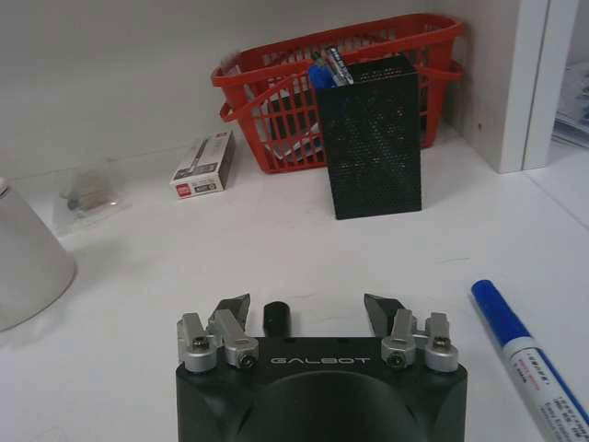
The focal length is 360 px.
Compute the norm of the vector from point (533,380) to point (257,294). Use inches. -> ~6 inches
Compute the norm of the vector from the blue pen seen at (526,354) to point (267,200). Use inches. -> ~10 inches
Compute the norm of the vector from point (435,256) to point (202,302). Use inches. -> ~6 inches
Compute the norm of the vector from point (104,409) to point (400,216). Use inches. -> ~9 inches
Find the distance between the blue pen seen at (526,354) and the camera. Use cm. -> ~16 centimetres
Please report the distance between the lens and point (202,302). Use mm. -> ~253 millimetres
